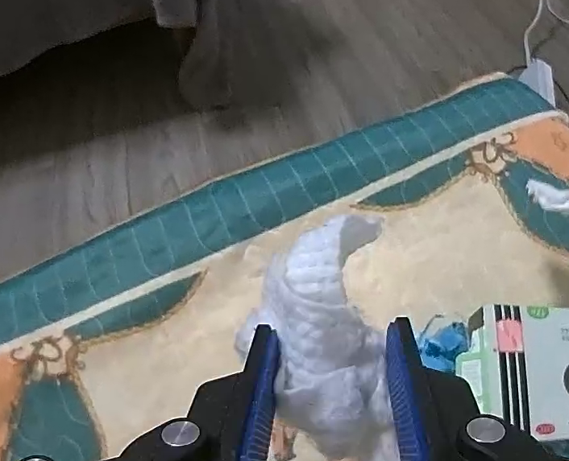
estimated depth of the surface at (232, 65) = 796 mm.
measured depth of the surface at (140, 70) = 812 mm.
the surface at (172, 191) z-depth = 655 mm.
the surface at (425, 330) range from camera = 273 mm.
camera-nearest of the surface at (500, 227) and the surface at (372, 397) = The surface at (372, 397).
